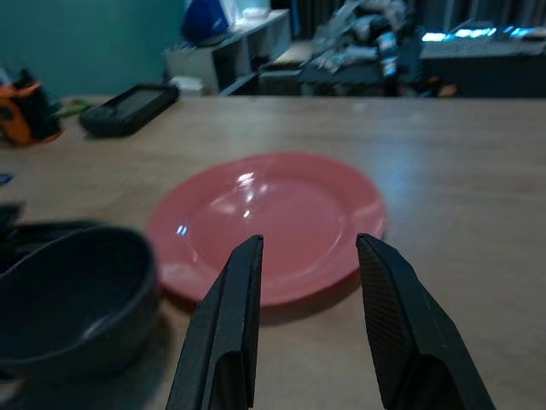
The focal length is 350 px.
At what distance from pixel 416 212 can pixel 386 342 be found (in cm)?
24.4

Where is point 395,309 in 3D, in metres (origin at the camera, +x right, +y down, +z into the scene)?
(0.026, 0.024, 0.074)

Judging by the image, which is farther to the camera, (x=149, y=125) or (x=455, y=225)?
(x=149, y=125)

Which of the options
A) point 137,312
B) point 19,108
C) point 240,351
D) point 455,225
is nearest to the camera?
point 240,351

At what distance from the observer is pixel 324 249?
26.2 cm

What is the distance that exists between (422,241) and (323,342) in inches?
4.81

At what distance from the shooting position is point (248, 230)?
0.302m

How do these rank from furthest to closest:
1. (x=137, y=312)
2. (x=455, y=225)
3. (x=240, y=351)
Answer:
(x=455, y=225)
(x=137, y=312)
(x=240, y=351)

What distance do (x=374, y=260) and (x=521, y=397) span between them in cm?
15.7

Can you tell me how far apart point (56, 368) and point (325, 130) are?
382mm

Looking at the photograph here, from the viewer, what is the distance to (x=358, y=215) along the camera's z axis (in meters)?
0.283

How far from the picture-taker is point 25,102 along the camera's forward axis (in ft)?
1.713

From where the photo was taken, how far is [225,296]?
0.076 m

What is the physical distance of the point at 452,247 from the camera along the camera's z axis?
10.36 inches

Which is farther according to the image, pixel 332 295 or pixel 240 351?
pixel 332 295

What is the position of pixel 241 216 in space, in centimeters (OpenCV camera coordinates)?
(-2.8, 1.6, 31.6)

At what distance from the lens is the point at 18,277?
20.7cm

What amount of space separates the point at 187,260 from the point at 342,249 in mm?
119

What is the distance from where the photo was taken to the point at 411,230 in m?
0.286

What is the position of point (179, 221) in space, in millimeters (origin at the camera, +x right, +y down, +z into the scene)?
(-83, 20, 308)

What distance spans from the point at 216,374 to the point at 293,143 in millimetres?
392

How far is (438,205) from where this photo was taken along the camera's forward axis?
0.303 meters

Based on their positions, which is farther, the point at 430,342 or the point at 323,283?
the point at 323,283
